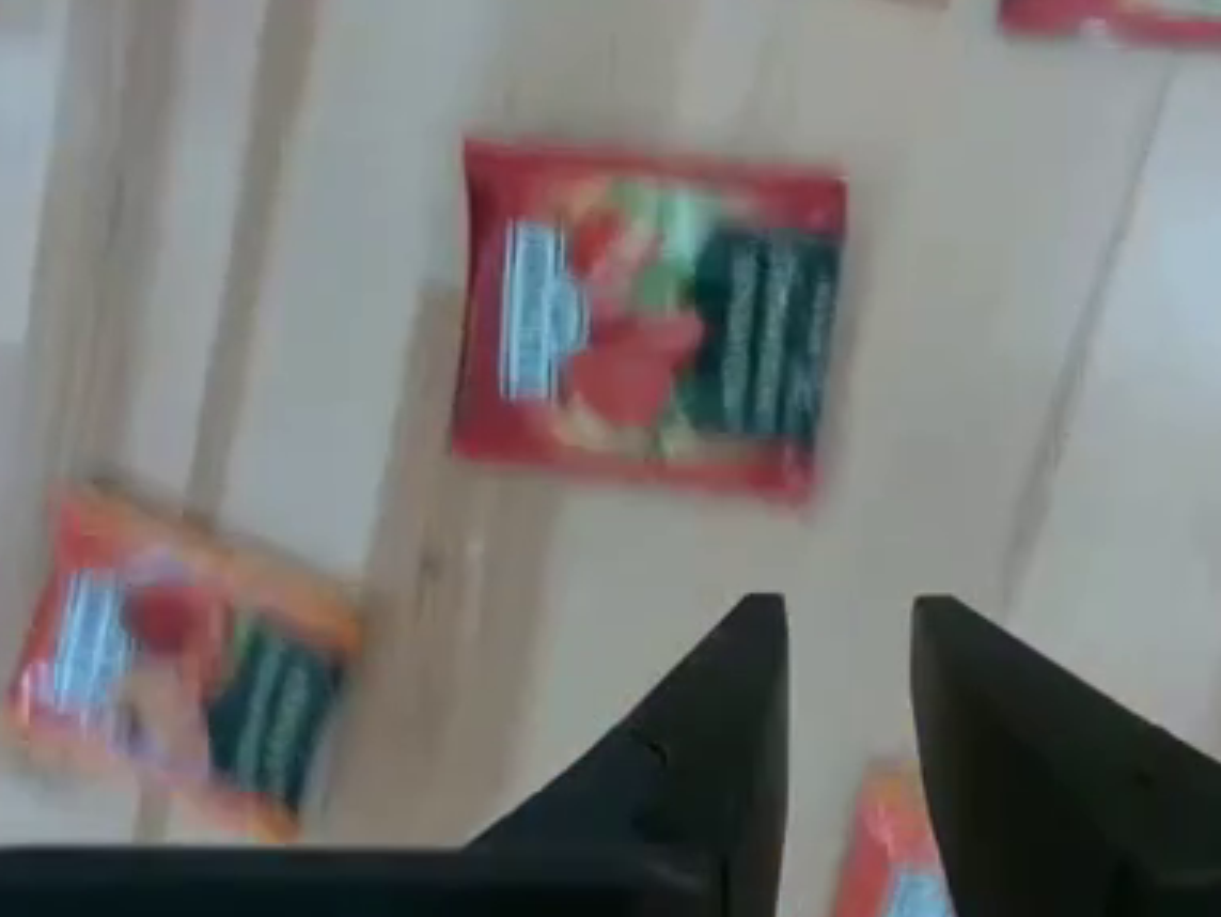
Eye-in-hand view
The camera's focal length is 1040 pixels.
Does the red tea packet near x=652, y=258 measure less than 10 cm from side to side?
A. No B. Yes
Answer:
B
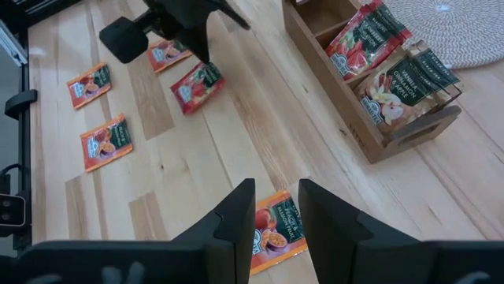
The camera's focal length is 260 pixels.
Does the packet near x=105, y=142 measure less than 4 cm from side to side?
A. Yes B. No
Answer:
B
